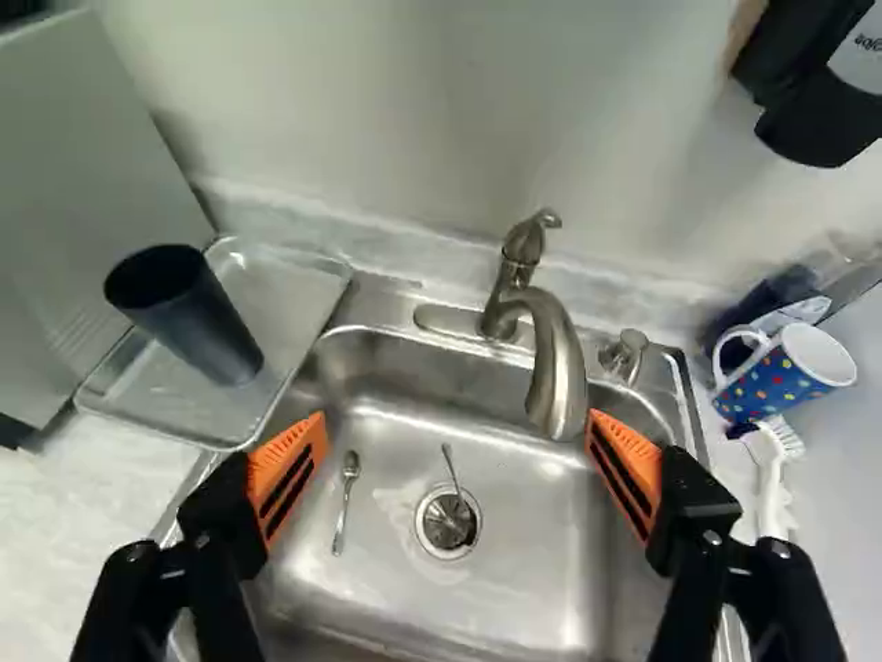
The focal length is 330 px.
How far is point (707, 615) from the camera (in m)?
0.08
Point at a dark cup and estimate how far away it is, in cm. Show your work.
Position in the image: (163, 286)
Edge pixels: (164, 345), (218, 281)
Size in the image = √((218 − 164)² + (345 − 281)²) = 84 px
True size ≈ 8.6 cm
Distance = focal length × true size / size in the image = 330 × 8.6 / 84 = 33.8 cm
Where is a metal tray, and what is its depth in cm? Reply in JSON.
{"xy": [285, 290], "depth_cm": 54.0}
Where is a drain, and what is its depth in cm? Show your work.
Position in the image: (448, 523)
Edge pixels: (415, 522), (480, 522)
Size in the image = 480 − 415 = 65 px
True size ≈ 11.2 cm
Distance = focal length × true size / size in the image = 330 × 11.2 / 65 = 56.9 cm
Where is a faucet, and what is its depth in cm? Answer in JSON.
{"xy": [556, 403], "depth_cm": 26.4}
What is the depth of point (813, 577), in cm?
9.0
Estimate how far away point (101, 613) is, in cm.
8.3
